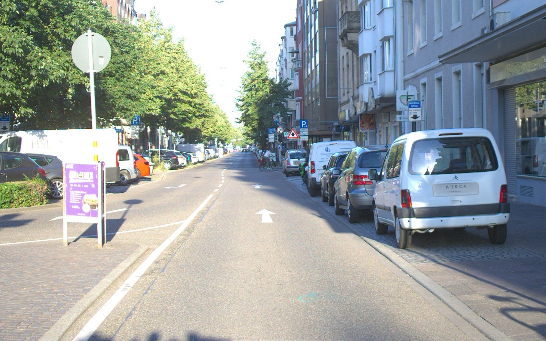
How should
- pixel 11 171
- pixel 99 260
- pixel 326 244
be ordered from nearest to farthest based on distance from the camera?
pixel 99 260 < pixel 326 244 < pixel 11 171

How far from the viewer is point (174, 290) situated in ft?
35.4

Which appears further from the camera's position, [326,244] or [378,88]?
[378,88]

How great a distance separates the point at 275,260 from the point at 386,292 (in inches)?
131

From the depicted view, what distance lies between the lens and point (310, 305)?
32.2 ft

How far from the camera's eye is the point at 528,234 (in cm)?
1657

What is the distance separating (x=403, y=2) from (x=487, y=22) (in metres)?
14.4

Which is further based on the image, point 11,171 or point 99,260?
point 11,171

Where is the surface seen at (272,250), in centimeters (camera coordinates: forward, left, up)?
(1528, -3, -130)

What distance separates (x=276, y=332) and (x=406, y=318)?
1.49m

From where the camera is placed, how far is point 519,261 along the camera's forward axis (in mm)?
13068

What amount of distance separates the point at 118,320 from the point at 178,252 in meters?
5.99

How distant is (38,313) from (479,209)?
7.45 m

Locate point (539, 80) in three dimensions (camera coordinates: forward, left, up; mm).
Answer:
(22188, -6110, 1961)

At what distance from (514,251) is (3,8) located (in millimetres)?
19802

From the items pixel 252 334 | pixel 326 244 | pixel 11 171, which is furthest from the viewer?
pixel 11 171

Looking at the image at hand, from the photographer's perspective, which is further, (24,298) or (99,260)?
(99,260)

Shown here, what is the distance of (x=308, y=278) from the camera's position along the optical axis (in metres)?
11.9

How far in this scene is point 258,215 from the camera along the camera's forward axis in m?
23.6

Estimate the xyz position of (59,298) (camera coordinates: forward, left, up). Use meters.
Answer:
(9.93, 2.15, -1.33)

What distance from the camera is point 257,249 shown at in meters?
15.5

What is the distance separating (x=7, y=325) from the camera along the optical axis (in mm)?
8413

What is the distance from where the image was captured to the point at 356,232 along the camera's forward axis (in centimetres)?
1901
